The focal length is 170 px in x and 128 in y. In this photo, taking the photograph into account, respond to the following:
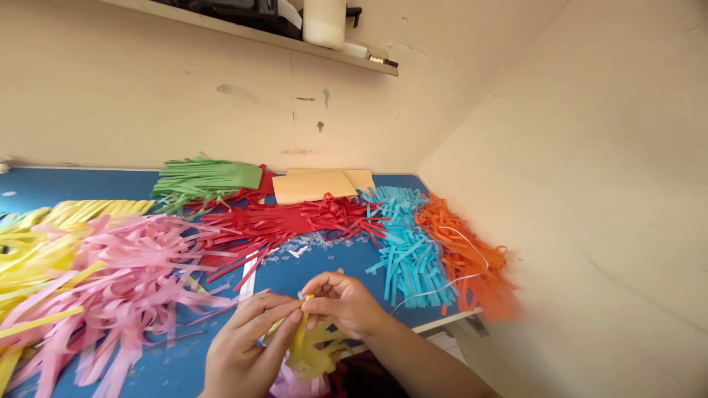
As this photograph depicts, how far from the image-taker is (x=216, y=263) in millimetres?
350

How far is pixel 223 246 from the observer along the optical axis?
0.372 m

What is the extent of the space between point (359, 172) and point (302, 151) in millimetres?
220

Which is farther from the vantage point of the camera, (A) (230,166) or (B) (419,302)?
(A) (230,166)

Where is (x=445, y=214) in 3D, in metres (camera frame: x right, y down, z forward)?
(0.278, 0.065, 0.560)

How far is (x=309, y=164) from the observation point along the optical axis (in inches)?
23.70

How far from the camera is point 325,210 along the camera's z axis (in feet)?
1.573

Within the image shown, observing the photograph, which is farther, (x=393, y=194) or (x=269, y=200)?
(x=393, y=194)

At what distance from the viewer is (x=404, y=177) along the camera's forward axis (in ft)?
2.453

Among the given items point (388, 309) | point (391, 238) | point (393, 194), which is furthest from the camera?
point (393, 194)

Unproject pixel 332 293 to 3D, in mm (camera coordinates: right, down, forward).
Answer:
(-37, 183, 253)

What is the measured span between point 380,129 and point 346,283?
1.728 feet

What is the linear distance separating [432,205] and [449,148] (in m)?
0.264

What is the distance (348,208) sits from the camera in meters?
0.524

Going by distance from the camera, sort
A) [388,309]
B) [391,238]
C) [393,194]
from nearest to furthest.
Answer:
[388,309] < [391,238] < [393,194]

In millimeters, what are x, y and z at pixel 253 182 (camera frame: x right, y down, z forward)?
(-301, -62, 503)

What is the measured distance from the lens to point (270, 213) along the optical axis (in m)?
0.454

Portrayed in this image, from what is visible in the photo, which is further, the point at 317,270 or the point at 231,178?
the point at 231,178

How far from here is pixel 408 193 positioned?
0.629 metres

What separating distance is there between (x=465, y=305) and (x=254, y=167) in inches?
29.13

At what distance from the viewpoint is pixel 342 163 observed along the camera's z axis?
0.629m

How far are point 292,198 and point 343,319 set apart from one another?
15.35 inches

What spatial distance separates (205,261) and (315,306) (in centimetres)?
29.3
